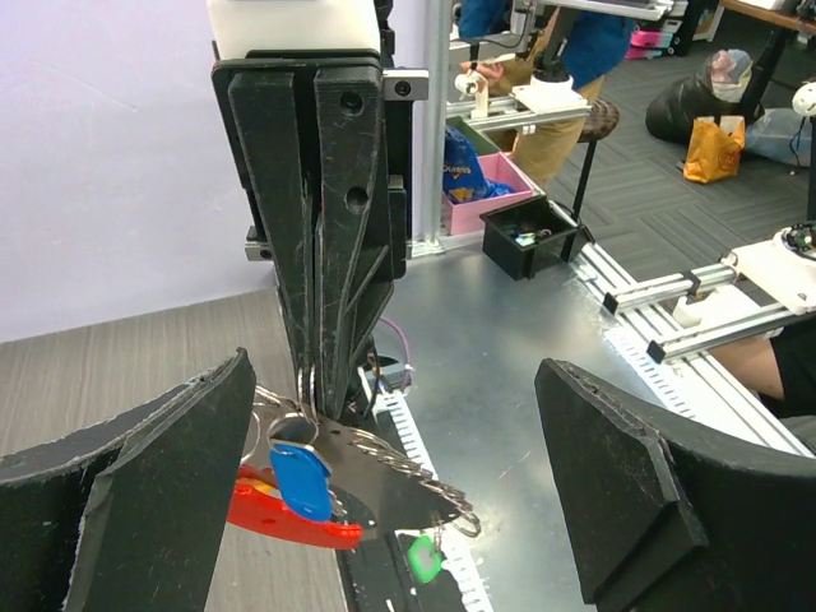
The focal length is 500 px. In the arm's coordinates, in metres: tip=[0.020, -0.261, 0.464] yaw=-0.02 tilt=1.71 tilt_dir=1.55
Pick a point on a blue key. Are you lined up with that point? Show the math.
Blue key: pixel (301, 472)
Spot straight below the gripper: (403, 487)
Gap right in the picture: about -0.037 m
Gap up in the picture: about -0.002 m
Picture right, in the arm's axes = (cos(yaw), sin(yaw)) = (cos(-0.02), sin(-0.02)) = (1.000, -0.020)
Picture up, in the arm's axes = (-sin(yaw), cos(yaw)) = (0.020, 1.000)
Move = gap right * picture right + gap up * picture up = -0.037 * (1.000, -0.020) + (-0.002) * (0.020, 1.000) = (-0.037, -0.001) m
Target = tip + move = (0.020, -0.261) + (-0.037, -0.001) = (-0.017, -0.262) m
Length of the move = sqrt((-0.037)^2 + (-0.001)^2) = 0.037 m
Lined up (within 0.02 m)? 0.037 >= 0.02, so no
